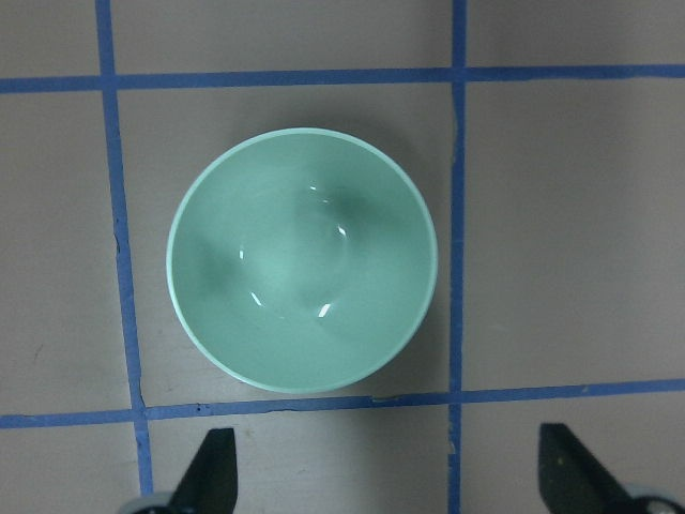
What distance separates the spot at pixel (647, 373) from the camera? (Unit: m) Number only.
0.386
delta depth the spot at pixel (472, 426) vs the spot at pixel (434, 275)? (Unit: m) Number only.
0.104
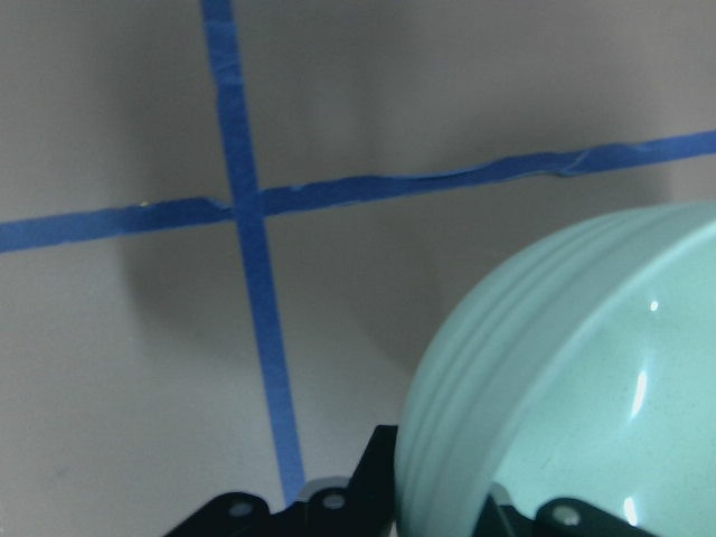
What distance separates the spot at pixel (434, 269) from the camera? (Unit: m) Number only.
0.213
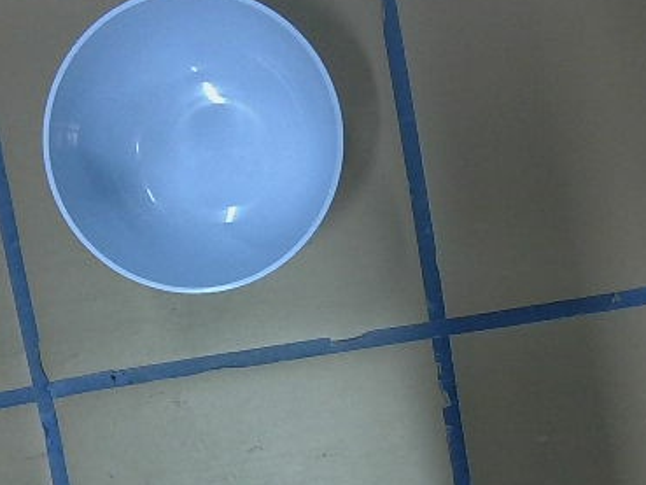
What distance separates the spot at pixel (421, 223) from the camera? (Unit: m) Number only.
0.469
